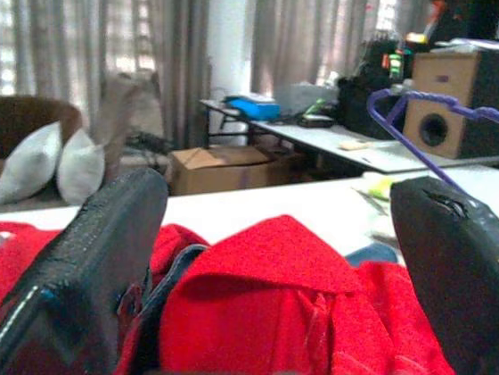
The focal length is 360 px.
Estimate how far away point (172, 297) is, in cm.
17.1
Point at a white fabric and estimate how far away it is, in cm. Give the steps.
Pixel: (18, 176)
Edge pixels: (12, 151), (47, 181)
Span in pixels = √((47 − 12)² + (181 − 151)²) = 46 px
Physical span ≈ 15.3 cm
Depth = focal length × physical span / span in pixels = 360 × 15.3 / 46 = 119.7 cm
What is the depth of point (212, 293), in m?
0.185
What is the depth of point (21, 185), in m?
1.208
